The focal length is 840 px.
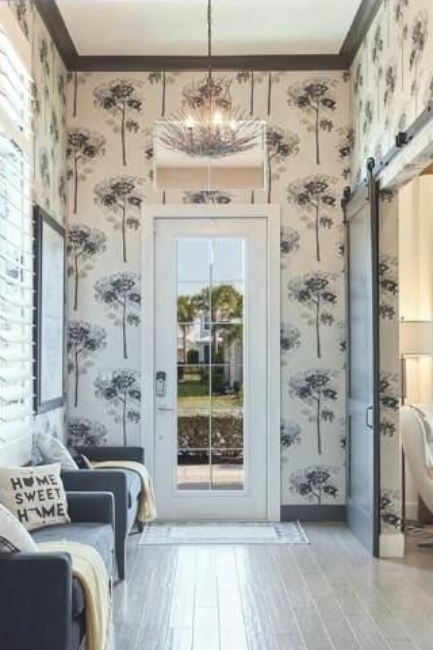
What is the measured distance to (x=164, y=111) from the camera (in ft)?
22.0

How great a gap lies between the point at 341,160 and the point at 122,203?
69.3 inches

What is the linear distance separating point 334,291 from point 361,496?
167 cm

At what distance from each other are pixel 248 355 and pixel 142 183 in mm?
1587

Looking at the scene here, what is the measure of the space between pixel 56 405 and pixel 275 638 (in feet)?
9.09

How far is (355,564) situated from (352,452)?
1.21 meters

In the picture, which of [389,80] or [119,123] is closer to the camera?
[389,80]

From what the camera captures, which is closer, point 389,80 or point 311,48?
point 389,80

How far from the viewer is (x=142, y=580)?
476cm

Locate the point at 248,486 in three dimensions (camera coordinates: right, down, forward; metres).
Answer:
(0.25, 1.27, 6.58)

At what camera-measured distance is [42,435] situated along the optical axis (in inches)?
205

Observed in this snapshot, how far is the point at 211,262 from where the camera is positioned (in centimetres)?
672

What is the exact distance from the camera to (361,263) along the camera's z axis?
5921 mm

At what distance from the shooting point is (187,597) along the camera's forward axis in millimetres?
4393

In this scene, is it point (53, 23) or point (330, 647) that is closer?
point (330, 647)

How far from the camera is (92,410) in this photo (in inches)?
259

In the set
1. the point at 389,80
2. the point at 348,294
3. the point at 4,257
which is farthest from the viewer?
the point at 348,294

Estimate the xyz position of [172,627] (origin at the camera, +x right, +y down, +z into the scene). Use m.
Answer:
(-0.21, 1.43, 3.91)

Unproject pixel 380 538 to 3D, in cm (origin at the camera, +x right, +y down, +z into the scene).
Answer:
(107, 138, 539)

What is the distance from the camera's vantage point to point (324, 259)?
668cm

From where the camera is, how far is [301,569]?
16.5 ft

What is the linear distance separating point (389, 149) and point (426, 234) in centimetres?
219

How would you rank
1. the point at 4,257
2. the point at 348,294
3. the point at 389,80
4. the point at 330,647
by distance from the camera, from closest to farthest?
the point at 330,647
the point at 4,257
the point at 389,80
the point at 348,294
